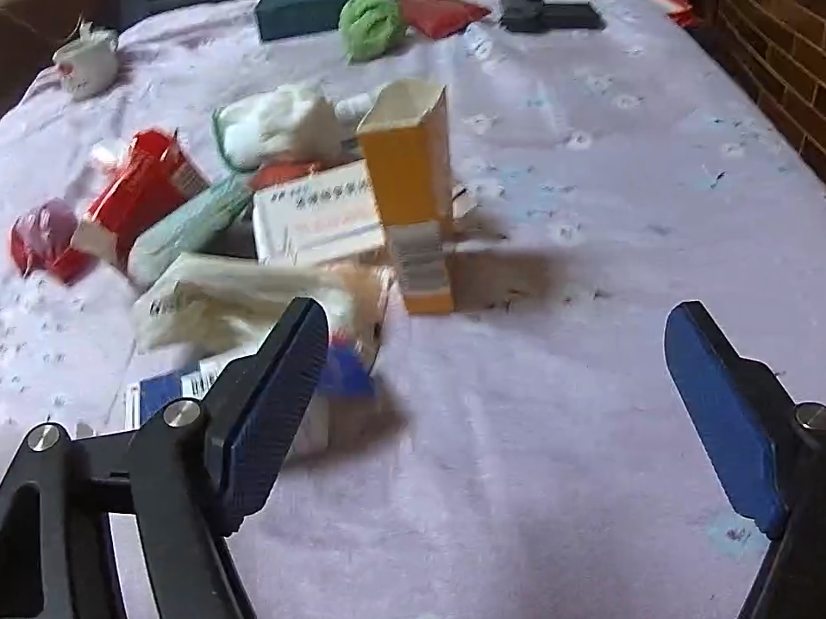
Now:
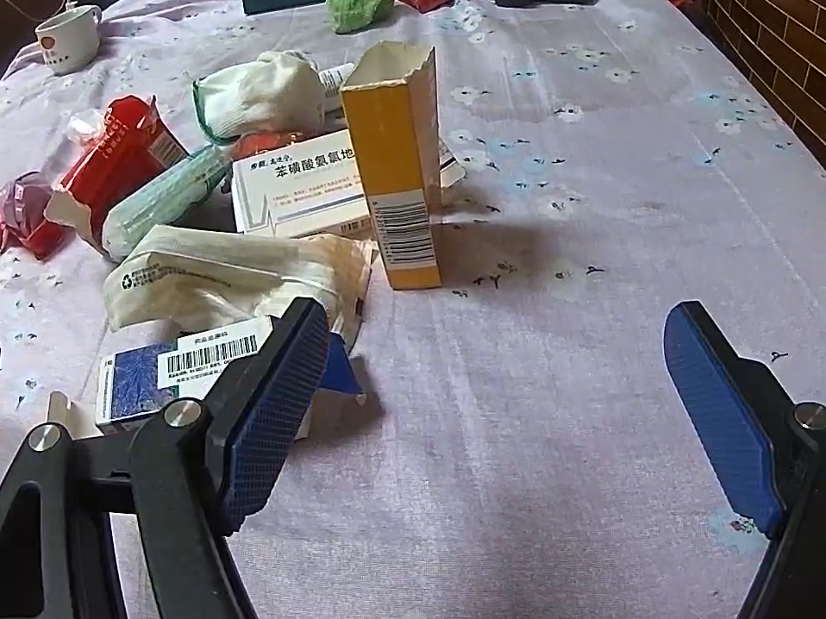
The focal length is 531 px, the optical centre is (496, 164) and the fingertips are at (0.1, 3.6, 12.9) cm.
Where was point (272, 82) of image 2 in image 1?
[291, 115]
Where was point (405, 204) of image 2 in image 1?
[420, 234]
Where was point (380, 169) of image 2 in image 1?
[396, 200]
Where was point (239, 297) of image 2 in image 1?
[262, 323]
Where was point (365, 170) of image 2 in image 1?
[381, 200]
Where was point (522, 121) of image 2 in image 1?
[532, 149]
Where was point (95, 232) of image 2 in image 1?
[121, 258]
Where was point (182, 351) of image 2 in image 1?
[204, 372]
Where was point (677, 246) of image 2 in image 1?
[682, 269]
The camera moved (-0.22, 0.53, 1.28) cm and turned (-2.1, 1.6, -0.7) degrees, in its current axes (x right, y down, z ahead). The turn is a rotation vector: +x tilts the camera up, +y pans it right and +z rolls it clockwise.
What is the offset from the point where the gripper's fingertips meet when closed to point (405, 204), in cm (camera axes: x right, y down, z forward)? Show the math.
Same point in image 1: (420, 234)
Lens distortion: small
Without the rotation = (420, 234) rotated by (2.1, -1.6, 0.7) degrees = (404, 214)
Disparity in y = 214 - 204 = 10 px
Pixels from centre = 214 - 164 = 50 px
Depth = (focal length * move down - pixels from centre * move ahead) / disparity = (531 * 0.53 - 50 * 1.28) / 10 = (281.43 - 64) / 10 = 217.43 / 10 = 21.7 cm
Right of the camera = (x - centre x) * depth / focal length = (405 - 496) * 21.7 / 531 = -3.7 cm
Down from the camera = (y - centre y) * depth / focal length = (204 - 164) * 21.7 / 531 = 1.6 cm
Offset = (right, down, depth) - fingertips = (-3.7, 1.6, 21.7) - (0.1, 3.6, 12.9) = (-3.8, -2.0, 8.8) cm
Would closing now pinch that exact spot? no
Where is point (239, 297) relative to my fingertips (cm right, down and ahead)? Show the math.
Same point in image 1: (262, 323)
Lens distortion: too large to triangulate
Estimated depth: about 20.8 cm
Right of the camera: about -11.3 cm
Down from the camera: about 5.9 cm
Offset = (right, down, depth) - fingertips = (-11.3, 5.9, 20.8) - (0.1, 3.6, 12.9) = (-11.4, 2.3, 7.9) cm
Would closing now pinch that exact spot? no
